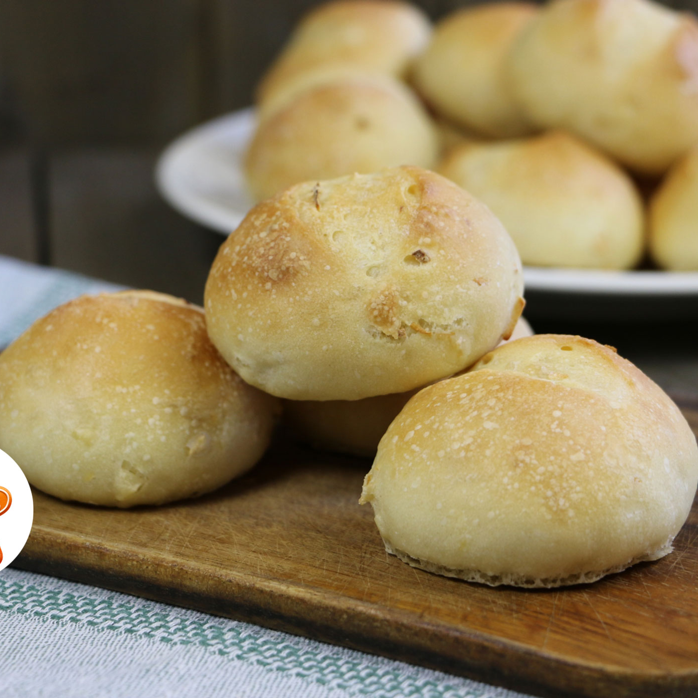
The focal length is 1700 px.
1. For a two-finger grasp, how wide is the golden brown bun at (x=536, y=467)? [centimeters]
I'd put it at 7.9 centimeters.
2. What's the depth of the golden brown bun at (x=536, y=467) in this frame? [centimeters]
I'd estimate 38.8 centimeters.
